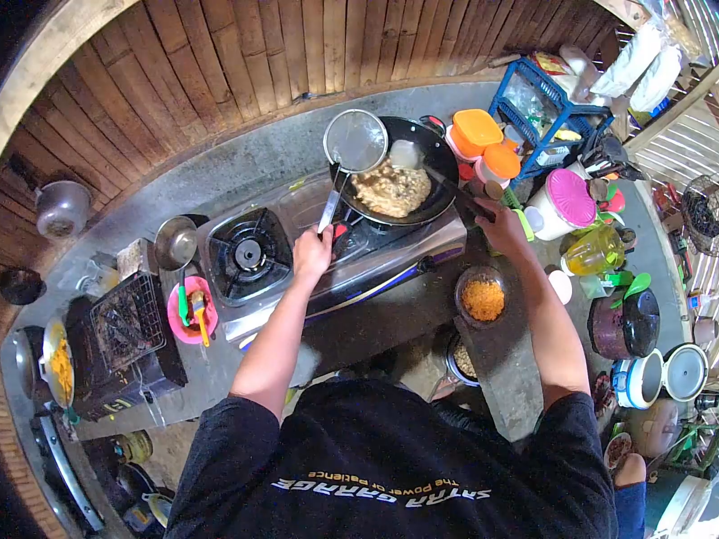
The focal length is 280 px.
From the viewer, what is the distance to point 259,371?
1.112ft

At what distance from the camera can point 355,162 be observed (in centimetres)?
60.8

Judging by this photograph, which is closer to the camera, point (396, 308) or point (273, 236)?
point (273, 236)

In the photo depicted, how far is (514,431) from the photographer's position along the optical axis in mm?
687

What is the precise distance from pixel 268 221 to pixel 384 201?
0.314 meters

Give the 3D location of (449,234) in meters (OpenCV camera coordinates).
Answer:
(0.246, -0.099, 0.731)

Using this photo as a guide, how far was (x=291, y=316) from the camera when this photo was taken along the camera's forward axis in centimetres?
41.4

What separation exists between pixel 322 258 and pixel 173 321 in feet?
1.982

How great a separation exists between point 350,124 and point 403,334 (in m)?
0.615

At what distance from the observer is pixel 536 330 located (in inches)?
13.93

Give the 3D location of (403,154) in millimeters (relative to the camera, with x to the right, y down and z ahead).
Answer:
(109, -297, 662)

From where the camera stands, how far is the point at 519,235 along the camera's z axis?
410mm

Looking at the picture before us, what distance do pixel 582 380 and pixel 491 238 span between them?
288 millimetres

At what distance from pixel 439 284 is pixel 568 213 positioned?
0.479m

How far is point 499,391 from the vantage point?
0.731 meters

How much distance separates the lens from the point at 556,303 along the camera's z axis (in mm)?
347

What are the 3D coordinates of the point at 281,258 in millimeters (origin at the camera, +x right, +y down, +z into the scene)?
(-201, -30, 697)

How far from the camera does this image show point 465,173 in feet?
2.593

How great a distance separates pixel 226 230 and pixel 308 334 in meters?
0.371
